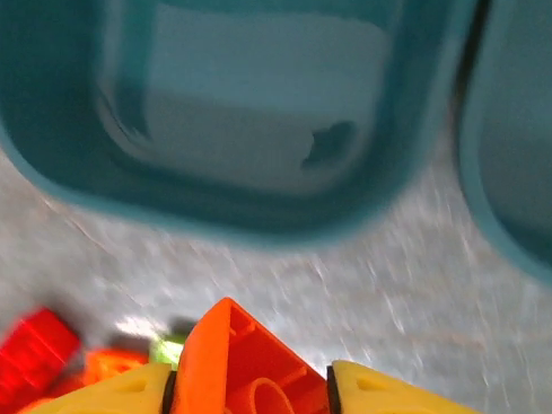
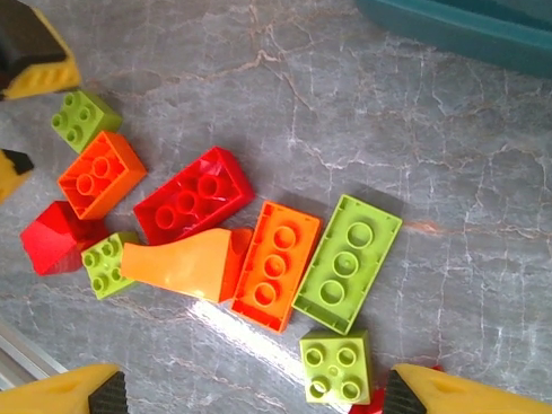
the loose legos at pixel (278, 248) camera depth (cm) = 23.1
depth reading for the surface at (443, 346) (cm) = 21.5
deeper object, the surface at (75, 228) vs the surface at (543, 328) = surface at (75, 228)
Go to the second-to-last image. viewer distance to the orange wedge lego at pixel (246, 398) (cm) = 7.1
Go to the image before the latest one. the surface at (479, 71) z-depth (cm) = 13.3
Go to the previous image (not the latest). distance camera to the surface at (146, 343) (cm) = 23.8
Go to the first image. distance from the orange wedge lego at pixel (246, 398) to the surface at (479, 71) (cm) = 11.4
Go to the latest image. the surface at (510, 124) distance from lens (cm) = 20.9
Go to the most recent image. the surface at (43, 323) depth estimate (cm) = 30.3
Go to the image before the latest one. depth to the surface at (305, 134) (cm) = 20.6
